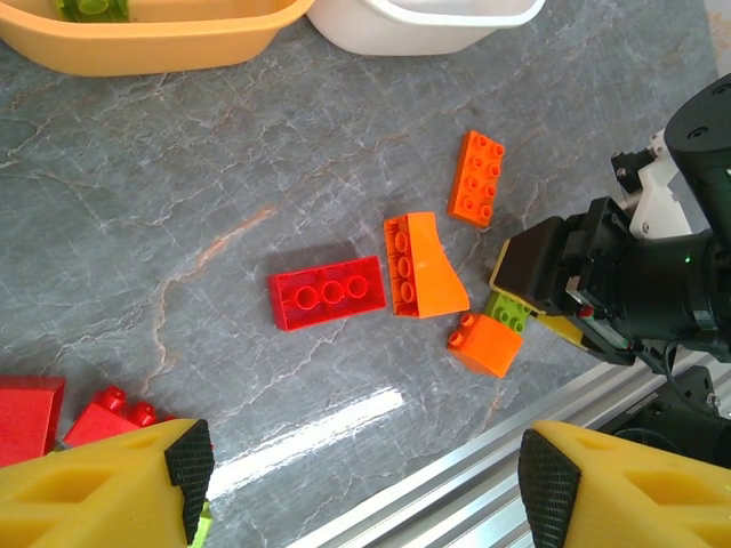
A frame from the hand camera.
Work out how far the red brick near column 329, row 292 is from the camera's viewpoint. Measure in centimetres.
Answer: 25.9cm
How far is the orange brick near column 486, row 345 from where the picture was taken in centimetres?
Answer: 29.9cm
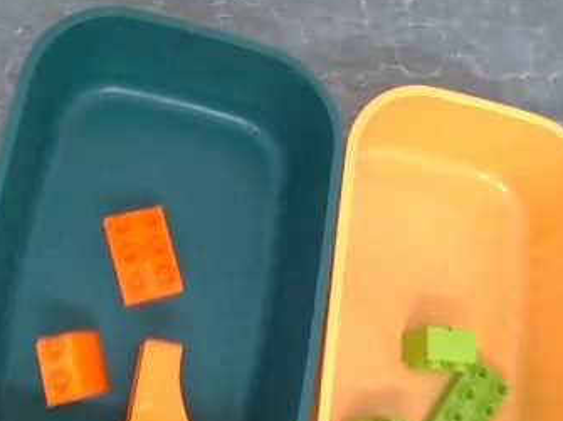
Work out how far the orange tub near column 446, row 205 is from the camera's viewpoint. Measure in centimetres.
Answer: 43.6cm
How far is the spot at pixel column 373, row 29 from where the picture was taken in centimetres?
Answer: 46.2cm
